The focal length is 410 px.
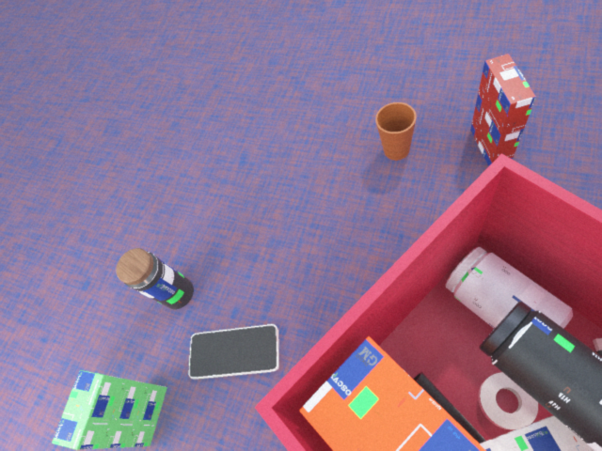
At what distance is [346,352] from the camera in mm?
506

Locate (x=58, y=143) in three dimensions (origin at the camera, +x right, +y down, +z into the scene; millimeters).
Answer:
(-596, -202, 1015)

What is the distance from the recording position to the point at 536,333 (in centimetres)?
40.3

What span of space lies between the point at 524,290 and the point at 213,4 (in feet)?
3.450

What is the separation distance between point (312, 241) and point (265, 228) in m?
0.097

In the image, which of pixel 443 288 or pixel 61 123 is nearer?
pixel 443 288

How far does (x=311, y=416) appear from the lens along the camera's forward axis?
42.2cm

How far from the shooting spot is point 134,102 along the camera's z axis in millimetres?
1019

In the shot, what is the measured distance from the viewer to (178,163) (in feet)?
2.944

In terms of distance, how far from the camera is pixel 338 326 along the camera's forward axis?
44.2 centimetres

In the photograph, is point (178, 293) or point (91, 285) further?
point (91, 285)

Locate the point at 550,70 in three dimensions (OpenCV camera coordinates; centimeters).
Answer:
(47.6, -29.5, 78.7)

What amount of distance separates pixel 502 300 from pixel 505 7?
0.680 m

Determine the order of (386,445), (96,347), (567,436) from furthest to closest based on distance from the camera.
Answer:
(96,347) > (567,436) > (386,445)

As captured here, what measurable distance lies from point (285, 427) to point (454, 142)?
585mm

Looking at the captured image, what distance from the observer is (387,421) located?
0.405 m

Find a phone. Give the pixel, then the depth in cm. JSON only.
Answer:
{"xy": [234, 351], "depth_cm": 67.4}

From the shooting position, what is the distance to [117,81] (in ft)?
3.519

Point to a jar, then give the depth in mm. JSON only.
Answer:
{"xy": [550, 369], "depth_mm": 389}
